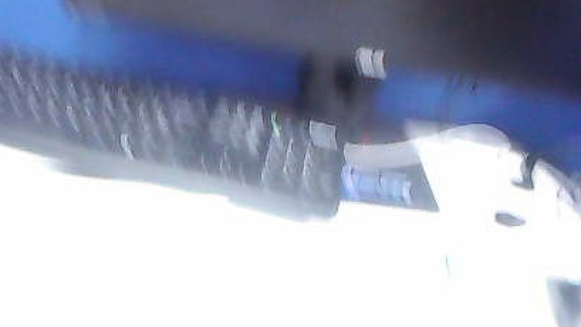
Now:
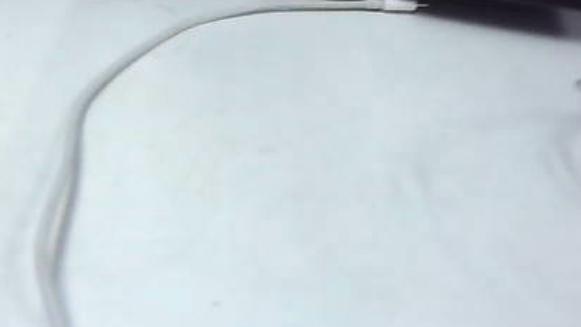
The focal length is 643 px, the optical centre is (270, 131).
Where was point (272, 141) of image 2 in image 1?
[140, 297]
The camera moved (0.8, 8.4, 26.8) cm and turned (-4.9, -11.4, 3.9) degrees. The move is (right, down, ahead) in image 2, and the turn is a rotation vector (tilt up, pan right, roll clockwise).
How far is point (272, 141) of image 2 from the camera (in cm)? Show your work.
In image 1: (140, 297)
Lens distortion: small
Corrected for the turn = (140, 297) rotated by (4.9, 11.4, -3.9) degrees = (280, 241)
Shift in y = 241 − 141 = 100 px
Pixels from centre = 241 − 131 = 110 px
Depth = (focal length × move down − pixels from centre × move ahead) ÷ shift = (643 × 8.4 − 110 × 26.8) ÷ 100 = (5401.2 − 2948) ÷ 100 = 2453.2 ÷ 100 = 24.5 cm
